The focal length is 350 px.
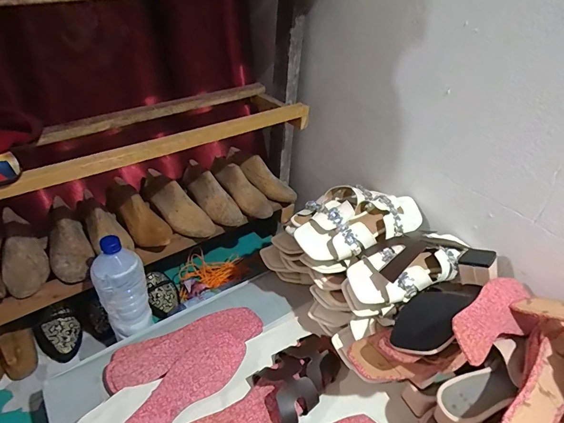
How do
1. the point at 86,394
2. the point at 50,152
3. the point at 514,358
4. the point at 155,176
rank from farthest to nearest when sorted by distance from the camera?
the point at 155,176, the point at 50,152, the point at 86,394, the point at 514,358

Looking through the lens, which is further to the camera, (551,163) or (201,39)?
(201,39)

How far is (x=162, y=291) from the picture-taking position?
87.5 centimetres

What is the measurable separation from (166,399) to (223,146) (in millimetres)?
663

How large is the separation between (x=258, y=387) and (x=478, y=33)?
2.137 feet

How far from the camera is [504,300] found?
20.61 inches

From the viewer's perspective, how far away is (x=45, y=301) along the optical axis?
64.7cm

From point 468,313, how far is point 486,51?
15.38 inches

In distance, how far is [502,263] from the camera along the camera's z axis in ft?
2.008

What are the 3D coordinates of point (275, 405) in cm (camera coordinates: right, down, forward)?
(-1.0, 30.2, 55.2)

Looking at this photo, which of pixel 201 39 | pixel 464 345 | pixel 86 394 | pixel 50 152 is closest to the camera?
pixel 464 345

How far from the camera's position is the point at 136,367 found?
0.576m

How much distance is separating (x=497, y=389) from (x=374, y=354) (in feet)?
0.541

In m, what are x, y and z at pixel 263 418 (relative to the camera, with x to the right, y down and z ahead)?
(-0.028, 0.315, 0.541)

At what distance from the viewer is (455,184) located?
0.638 metres

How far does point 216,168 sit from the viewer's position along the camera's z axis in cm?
100.3

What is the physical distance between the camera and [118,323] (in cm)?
67.5

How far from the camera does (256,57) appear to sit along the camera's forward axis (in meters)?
1.084

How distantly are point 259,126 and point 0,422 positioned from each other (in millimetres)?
749

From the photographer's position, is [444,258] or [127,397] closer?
[127,397]

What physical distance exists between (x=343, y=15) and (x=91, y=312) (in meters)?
0.870

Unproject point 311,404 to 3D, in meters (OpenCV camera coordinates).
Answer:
(0.046, 0.304, 0.560)

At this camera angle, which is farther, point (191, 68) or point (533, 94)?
point (191, 68)
